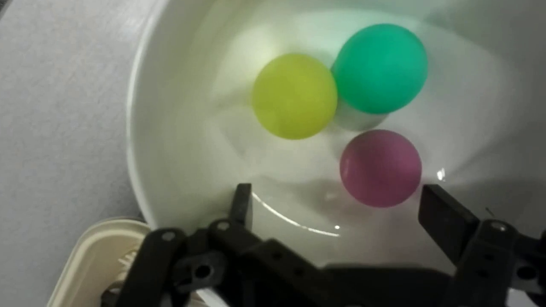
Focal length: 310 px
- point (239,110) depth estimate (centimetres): 15.9
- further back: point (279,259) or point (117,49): point (117,49)
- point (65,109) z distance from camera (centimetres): 18.1
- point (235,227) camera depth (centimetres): 11.5
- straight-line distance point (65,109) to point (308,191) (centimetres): 14.8
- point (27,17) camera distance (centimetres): 16.3
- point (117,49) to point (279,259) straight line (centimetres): 14.6
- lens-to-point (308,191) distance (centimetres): 18.0
